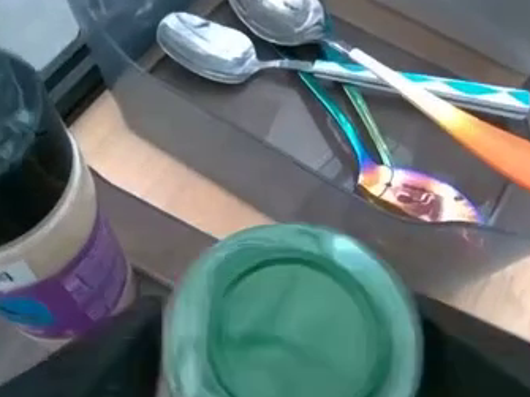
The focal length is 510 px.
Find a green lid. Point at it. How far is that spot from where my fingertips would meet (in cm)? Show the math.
Where the fingertips would meet: pixel (276, 309), depth ~ 11.0 cm
Green lid: pixel (293, 331), depth ~ 8.7 cm
Ahead = object depth - fingertip depth = 8.7 - 11.0 = -2.3 cm
Right of the fingertips ~ 0.1 cm
Down from the fingertips ~ 0.0 cm
Total distance = sqrt(ahead**2 + right**2 + down**2) = sqrt((-2.3)**2 + 0.1**2 + 0.0**2) = 2.3 cm
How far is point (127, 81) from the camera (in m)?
0.21
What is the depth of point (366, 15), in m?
0.27
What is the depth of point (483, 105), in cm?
23.3
